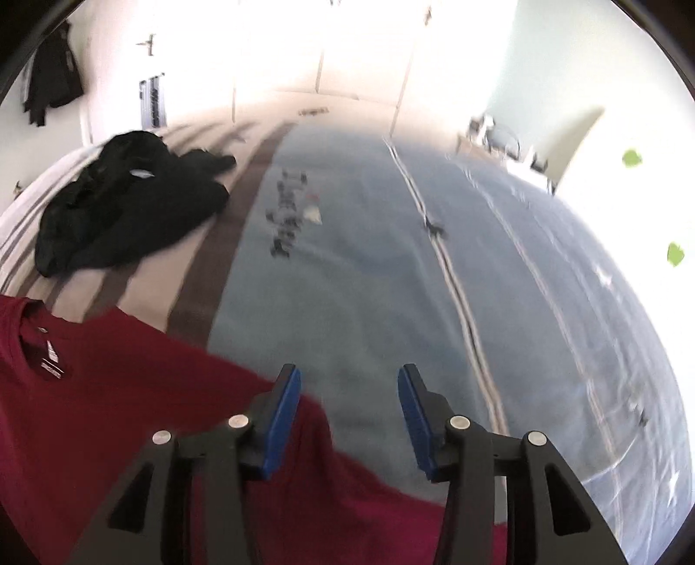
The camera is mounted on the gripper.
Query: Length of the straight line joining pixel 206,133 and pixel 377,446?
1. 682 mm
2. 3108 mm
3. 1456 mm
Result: 1
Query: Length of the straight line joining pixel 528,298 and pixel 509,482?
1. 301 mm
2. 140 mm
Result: 1
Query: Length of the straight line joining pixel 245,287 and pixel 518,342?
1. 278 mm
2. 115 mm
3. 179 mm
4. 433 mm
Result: 1
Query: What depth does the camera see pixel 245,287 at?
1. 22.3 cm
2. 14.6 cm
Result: 1
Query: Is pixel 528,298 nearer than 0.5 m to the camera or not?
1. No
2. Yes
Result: 2
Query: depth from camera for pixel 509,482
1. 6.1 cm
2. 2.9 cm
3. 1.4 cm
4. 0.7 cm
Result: 1
